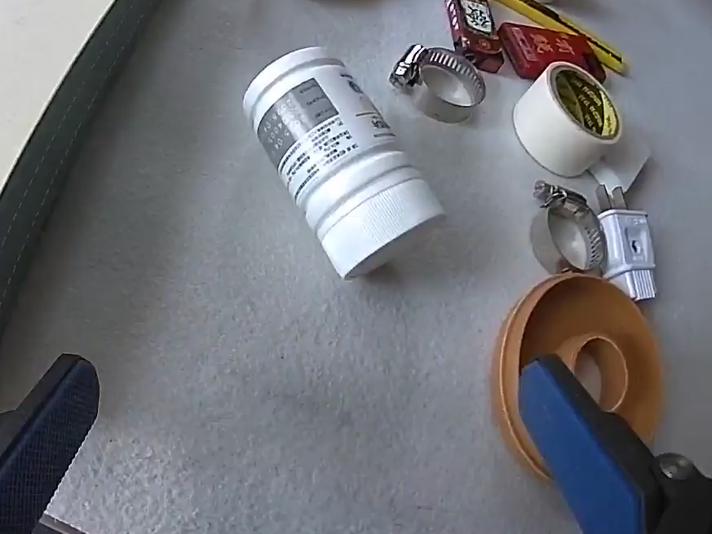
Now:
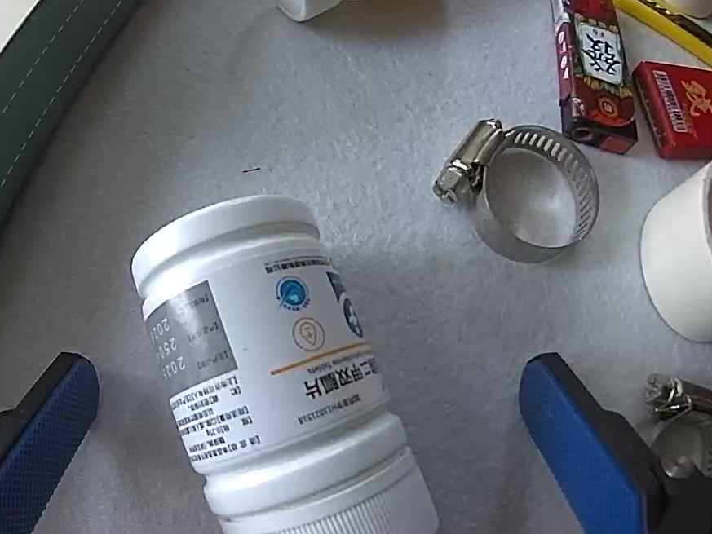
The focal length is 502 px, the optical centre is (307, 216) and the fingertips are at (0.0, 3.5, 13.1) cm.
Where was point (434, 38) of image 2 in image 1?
[374, 5]
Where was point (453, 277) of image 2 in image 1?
[408, 126]
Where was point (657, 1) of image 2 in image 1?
out of view
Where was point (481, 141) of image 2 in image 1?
[414, 54]
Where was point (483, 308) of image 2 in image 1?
[428, 143]
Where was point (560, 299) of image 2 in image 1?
[471, 142]
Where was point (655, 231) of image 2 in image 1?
[521, 111]
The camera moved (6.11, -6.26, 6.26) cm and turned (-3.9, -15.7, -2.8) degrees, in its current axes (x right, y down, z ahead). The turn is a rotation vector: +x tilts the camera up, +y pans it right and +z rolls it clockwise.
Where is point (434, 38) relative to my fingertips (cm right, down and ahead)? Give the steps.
In image 1: (374, 5)
Lens distortion: large, but it has little effect on this depth
Without the rotation = (374, 5) rotated by (3.9, 15.7, 2.8) degrees = (541, -49)
Shift in x = 541 - 434 = 107 px
Pixels from centre = 541 - 307 = 234 px
Depth = (focal length * move right - pixels from centre * move ahead) / shift = (502 * 6.11 - 234 * 6.26) / 107 = (3067.22 - 1464.84) / 107 = 1602.38 / 107 = 15.0 cm
Right of the camera ~ 4.1 cm
Down from the camera ~ -5.7 cm
Offset = (right, down, depth) - fingertips = (4.1, -5.7, 15.0) - (0.0, 3.5, 13.1) = (4.1, -9.2, 1.9) cm
Would closing now pinch that exact spot? no
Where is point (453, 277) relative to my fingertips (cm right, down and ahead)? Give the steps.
In image 1: (408, 126)
Lens distortion: small
Without the rotation = (408, 126) rotated by (3.9, 15.7, 2.8) degrees = (573, 88)
Shift in y = 88 - 277 = -189 px
Pixels from centre = 88 - 216 = -128 px
Depth = (focal length * move down - pixels from centre * move ahead) / shift = (502 * (-6.26) - (-128) * 6.26) / (-189) = (-3142.52 - (-801.28)) / (-189) = -2341.24 / (-189) = 12.4 cm
Right of the camera = (x - centre x) * depth / focal length = (453 - 307) * 12.4 / 502 = 3.6 cm
Down from the camera = (y - centre y) * depth / focal length = (277 - 216) * 12.4 / 502 = 1.5 cm
Offset = (right, down, depth) - fingertips = (3.6, 1.5, 12.4) - (0.0, 3.5, 13.1) = (3.6, -2.0, -0.7) cm
Would closing now pinch that exact spot? no
